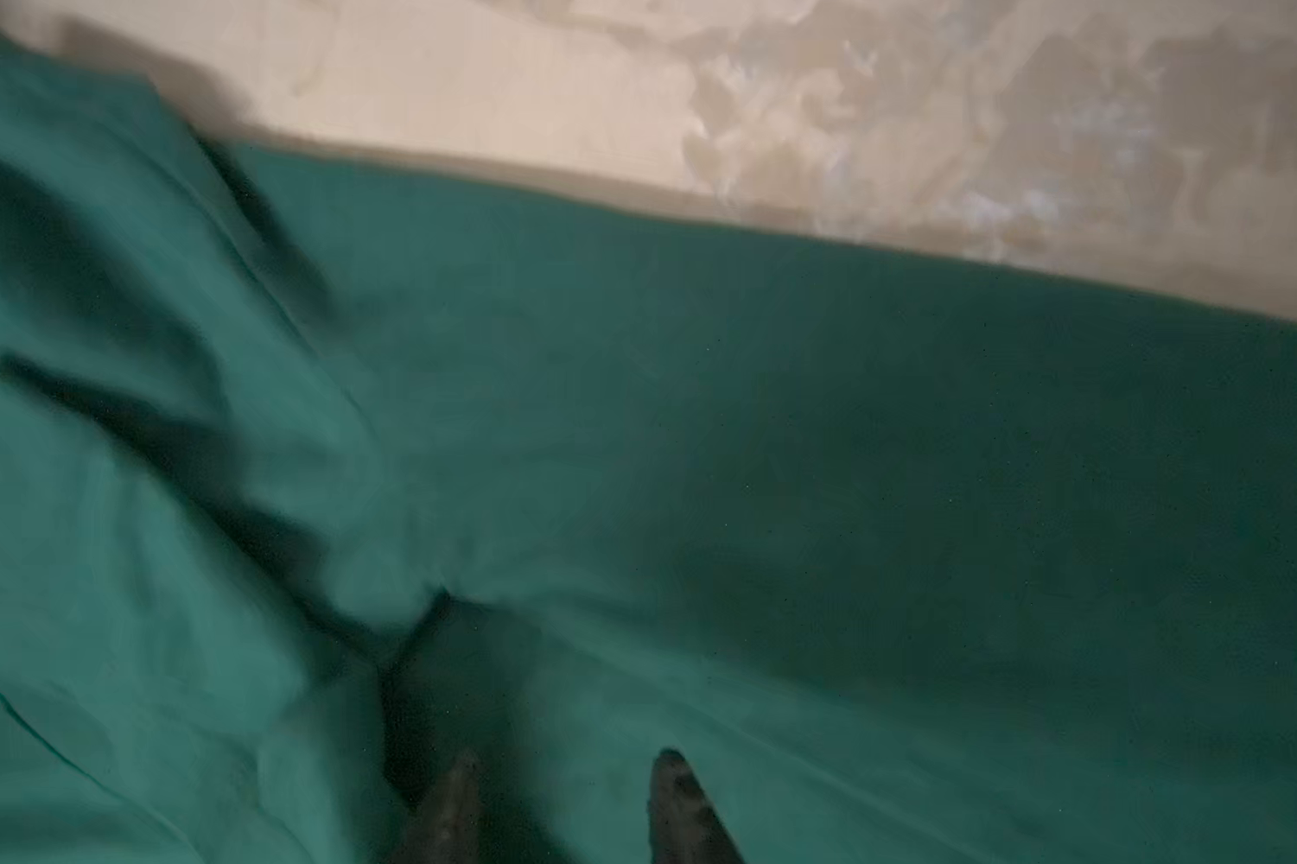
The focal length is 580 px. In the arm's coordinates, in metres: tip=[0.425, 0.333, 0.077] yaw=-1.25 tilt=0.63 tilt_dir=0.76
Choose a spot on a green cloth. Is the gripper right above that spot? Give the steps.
Green cloth: at (822, 495)
Going straight down, the gripper lands at: (622, 705)
Offset right in the image ≈ 0.047 m
Offset up in the image ≈ 0.047 m
Image right, in the arm's axes = (cos(yaw), sin(yaw)) = (cos(-1.25), sin(-1.25)) = (0.315, -0.949)
Image up, in the arm's axes = (-sin(yaw), cos(yaw)) = (0.949, 0.315)
Move = offset right × image right + offset up × image up = 0.047 × (0.315, -0.949) + 0.047 × (0.949, 0.315) = (0.059, -0.030) m
Target = tip + move = (0.425, 0.333) + (0.059, -0.030) = (0.484, 0.303) m
Length of the move = √(0.059² + (-0.030)²) = 0.066 m
Lined up (within 0.02 m)? 0.066 ≥ 0.02, so no
